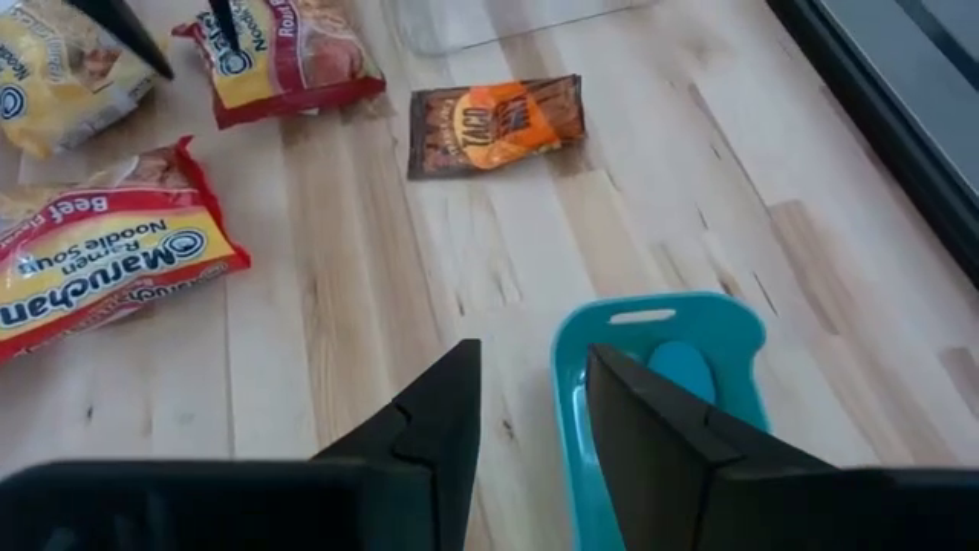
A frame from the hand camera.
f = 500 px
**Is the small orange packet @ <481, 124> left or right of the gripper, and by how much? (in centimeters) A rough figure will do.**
2 centimeters left or so.

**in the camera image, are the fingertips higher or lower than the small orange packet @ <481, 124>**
In the camera image, the fingertips appear lower than the small orange packet @ <481, 124>.

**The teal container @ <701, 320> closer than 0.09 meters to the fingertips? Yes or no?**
No

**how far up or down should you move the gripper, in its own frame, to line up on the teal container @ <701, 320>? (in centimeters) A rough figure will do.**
Move the gripper 5 centimeters down.

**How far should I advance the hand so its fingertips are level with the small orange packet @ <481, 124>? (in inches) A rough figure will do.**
11 inches from the fingertips.

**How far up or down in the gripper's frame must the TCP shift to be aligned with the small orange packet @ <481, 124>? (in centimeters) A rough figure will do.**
It's 3 centimeters up in the gripper's frame.

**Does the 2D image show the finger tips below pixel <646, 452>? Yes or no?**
No.

